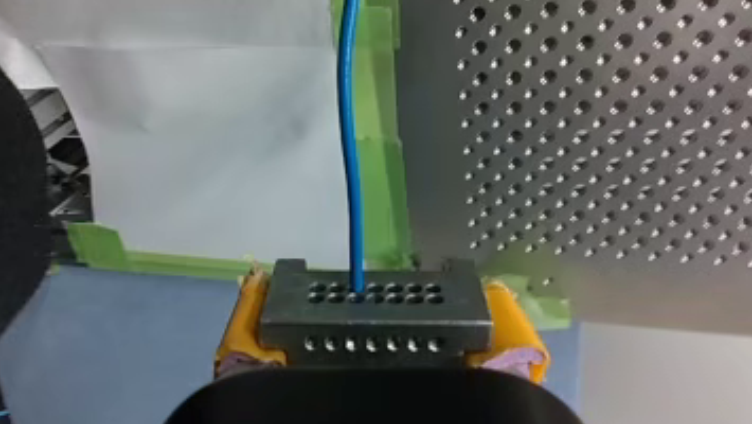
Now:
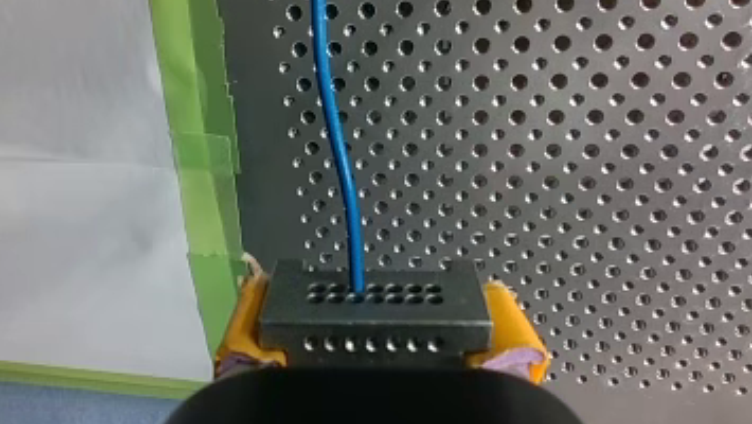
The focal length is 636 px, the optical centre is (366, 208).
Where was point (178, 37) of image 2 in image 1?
out of view
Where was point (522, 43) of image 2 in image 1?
out of view
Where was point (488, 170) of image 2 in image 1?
[674, 26]
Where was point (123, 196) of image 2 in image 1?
[280, 80]
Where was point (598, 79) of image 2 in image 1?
out of view
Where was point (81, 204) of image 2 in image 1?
[238, 92]
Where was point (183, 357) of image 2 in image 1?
[331, 246]
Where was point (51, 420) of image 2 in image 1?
[204, 312]
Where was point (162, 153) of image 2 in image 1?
[320, 32]
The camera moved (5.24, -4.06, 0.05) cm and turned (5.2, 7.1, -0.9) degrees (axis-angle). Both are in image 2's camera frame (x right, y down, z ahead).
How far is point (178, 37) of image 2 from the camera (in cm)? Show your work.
Match in image 1: out of view, so can't triangulate
Estimated depth ≈ 36.4 cm
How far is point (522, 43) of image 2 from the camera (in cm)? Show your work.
Match in image 1: out of view, so can't triangulate
Estimated depth ≈ 33.3 cm
